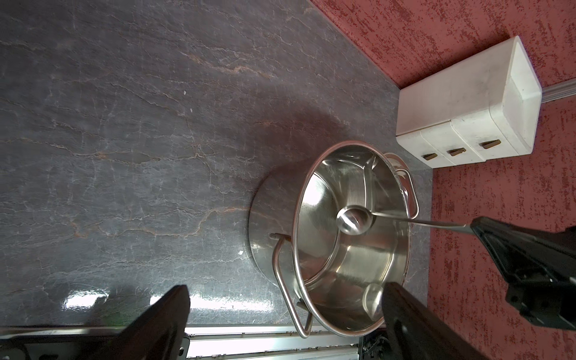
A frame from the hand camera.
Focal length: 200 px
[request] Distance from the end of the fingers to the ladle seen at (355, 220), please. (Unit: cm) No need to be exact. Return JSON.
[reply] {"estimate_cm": 38}
